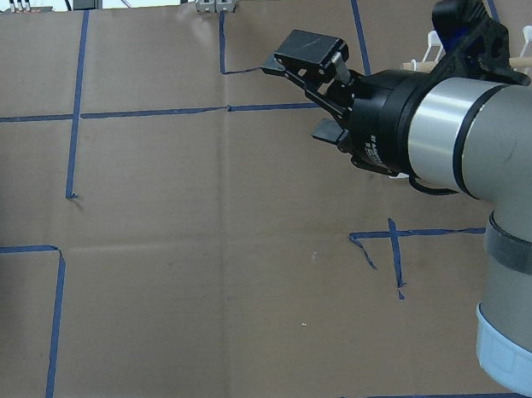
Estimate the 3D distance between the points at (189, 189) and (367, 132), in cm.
50.9
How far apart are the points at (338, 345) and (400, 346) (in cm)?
8.3
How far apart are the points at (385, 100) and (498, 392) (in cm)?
51.4
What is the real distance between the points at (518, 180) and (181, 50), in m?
0.794
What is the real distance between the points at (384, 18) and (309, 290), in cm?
53.1
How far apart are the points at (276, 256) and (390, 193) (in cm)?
20.3
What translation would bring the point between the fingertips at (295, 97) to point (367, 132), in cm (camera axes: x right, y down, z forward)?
3.6, 5.8, -12.6
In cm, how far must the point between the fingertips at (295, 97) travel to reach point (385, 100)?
15.1
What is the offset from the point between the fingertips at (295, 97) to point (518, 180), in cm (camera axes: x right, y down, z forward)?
9.9, 10.5, -22.0
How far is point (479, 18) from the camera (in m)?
0.427
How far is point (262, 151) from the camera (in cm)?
94.9
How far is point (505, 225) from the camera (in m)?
0.366
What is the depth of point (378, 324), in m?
0.824
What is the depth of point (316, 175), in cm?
92.0
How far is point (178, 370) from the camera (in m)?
0.806
